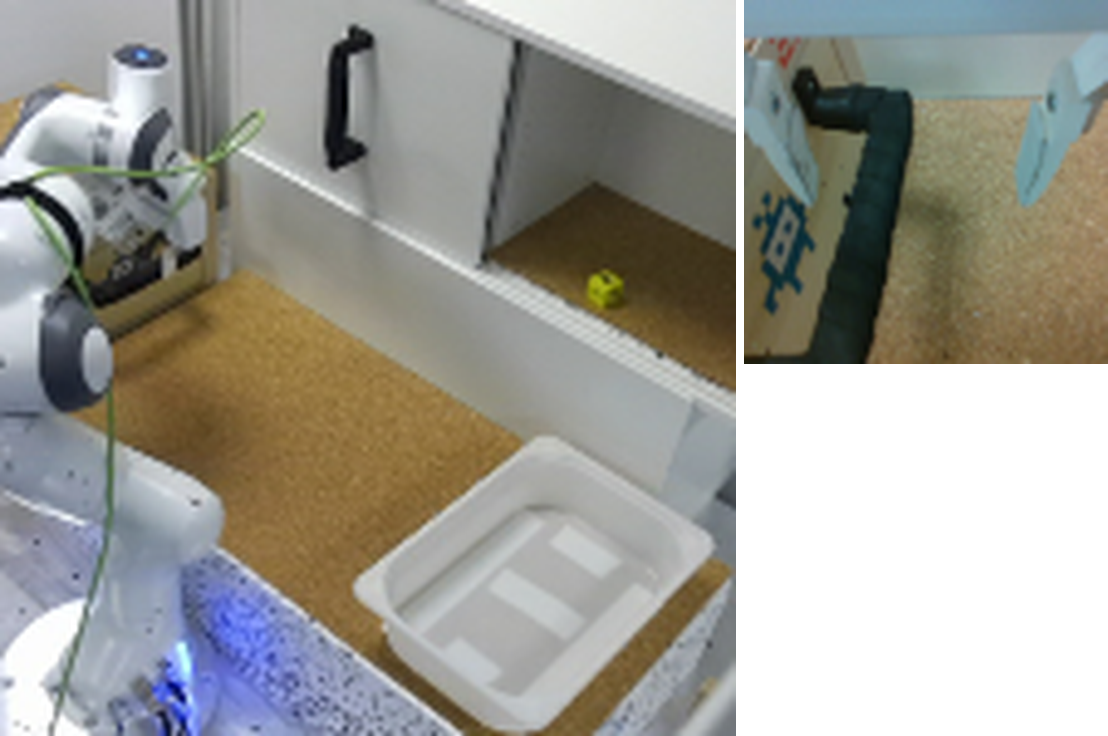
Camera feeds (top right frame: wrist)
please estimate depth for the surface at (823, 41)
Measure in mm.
348 millimeters.
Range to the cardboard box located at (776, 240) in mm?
292 millimeters.
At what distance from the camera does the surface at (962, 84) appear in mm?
522 millimeters.
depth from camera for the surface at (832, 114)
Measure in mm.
317 millimeters.
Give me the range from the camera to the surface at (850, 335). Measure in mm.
214 millimeters.
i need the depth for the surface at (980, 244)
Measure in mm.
404 millimeters.
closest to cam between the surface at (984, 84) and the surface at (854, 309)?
The surface at (854, 309).
